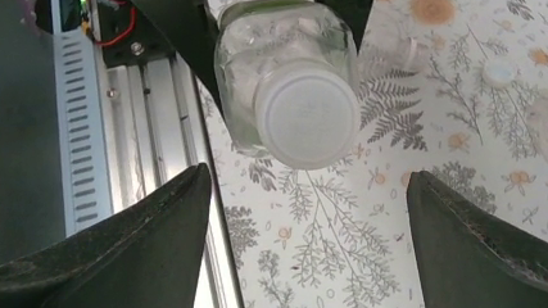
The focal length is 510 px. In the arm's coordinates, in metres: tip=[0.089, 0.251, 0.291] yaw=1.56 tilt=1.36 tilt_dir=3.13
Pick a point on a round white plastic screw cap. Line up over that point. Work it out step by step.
Round white plastic screw cap: at (307, 113)
Spot straight below the gripper: (313, 306)
Error right in the picture ≈ 0.000 m
Error up in the picture ≈ 0.019 m
Picture right, in the arm's axes = (cos(yaw), sin(yaw)) = (cos(1.56), sin(1.56)) = (0.011, 1.000)
Picture up, in the arm's axes = (-sin(yaw), cos(yaw)) = (-1.000, 0.011)
Move = error right × picture right + error up × picture up = 0.000 × (0.011, 1.000) + 0.019 × (-1.000, 0.011) = (-0.019, 0.000) m
New position = tip + move = (0.089, 0.251) + (-0.019, 0.000) = (0.070, 0.251) m
Distance to move = √((-0.019)² + 0.000²) = 0.019 m
Lined up already (within 0.02 m)? 0.019 < 0.02, so yes
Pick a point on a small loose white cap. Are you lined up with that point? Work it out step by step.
Small loose white cap: at (499, 71)
Spot straight below the gripper: (313, 306)
Error right in the picture ≈ 0.179 m
Error up in the picture ≈ 0.215 m
Picture right, in the arm's axes = (cos(yaw), sin(yaw)) = (cos(1.56), sin(1.56)) = (0.011, 1.000)
Picture up, in the arm's axes = (-sin(yaw), cos(yaw)) = (-1.000, 0.011)
Move = error right × picture right + error up × picture up = 0.179 × (0.011, 1.000) + 0.215 × (-1.000, 0.011) = (-0.213, 0.181) m
New position = tip + move = (0.089, 0.251) + (-0.213, 0.181) = (-0.124, 0.432) m
Distance to move = √((-0.213)² + 0.181²) = 0.280 m
Lined up (within 0.02 m)? 0.280 ≥ 0.02, so no
